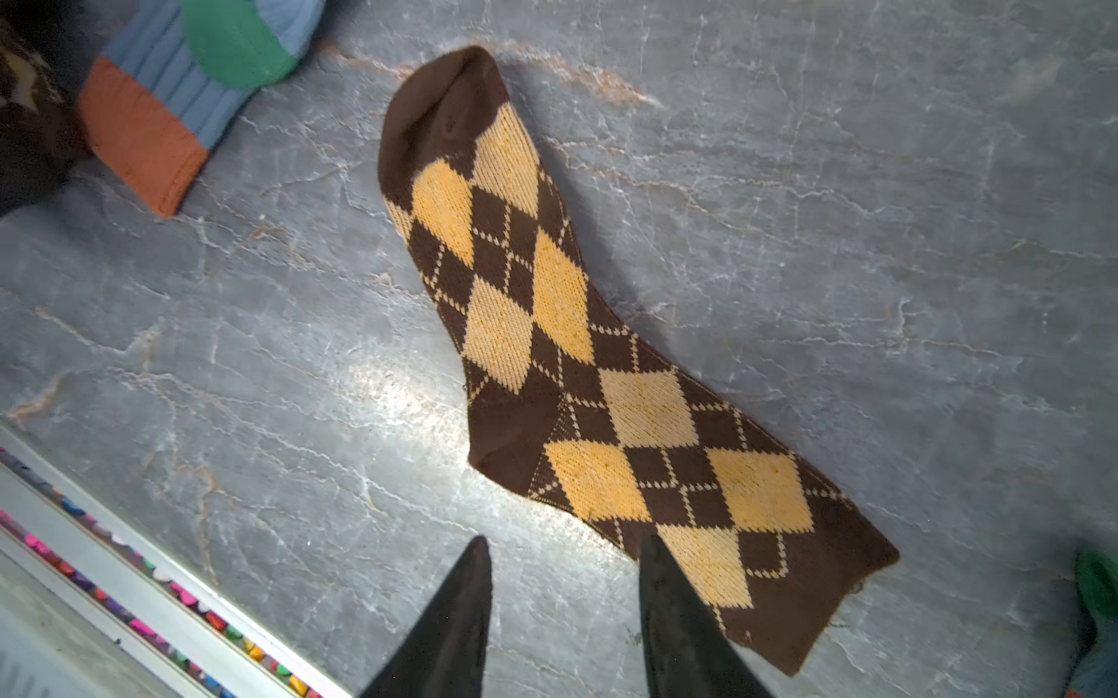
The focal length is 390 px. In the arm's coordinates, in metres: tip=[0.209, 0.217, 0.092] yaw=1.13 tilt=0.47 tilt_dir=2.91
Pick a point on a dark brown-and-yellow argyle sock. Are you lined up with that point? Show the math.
Dark brown-and-yellow argyle sock: at (600, 432)
Where the gripper would land: (581, 463)
Offset right in the image ≈ 0.008 m
Offset up in the image ≈ 0.014 m
Image right, in the arm's axes = (cos(yaw), sin(yaw)) = (cos(1.13), sin(1.13)) = (0.427, 0.904)
Image up, in the arm's axes = (-sin(yaw), cos(yaw)) = (-0.904, 0.427)
Move = offset right * image right + offset up * image up = 0.008 * (0.427, 0.904) + 0.014 * (-0.904, 0.427) = (-0.009, 0.013) m
Target = tip + move = (0.209, 0.217) + (-0.009, 0.013) = (0.200, 0.230) m
Distance to move = sqrt((-0.009)^2 + 0.013^2) = 0.016 m
Lined up (within 0.02 m)? 0.016 < 0.02, so yes
